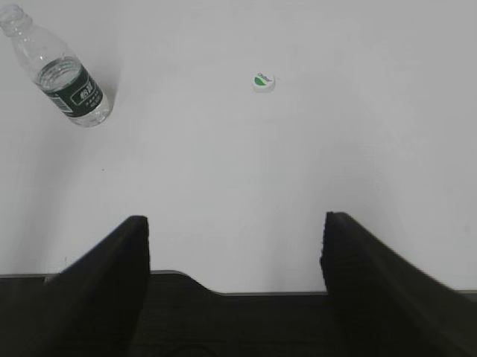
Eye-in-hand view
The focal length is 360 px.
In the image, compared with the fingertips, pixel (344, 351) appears lower.
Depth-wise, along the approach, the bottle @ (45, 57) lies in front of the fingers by 33.5 cm.
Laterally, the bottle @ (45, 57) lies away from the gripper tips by 20.9 cm to the left.
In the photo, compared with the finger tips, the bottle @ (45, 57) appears higher.
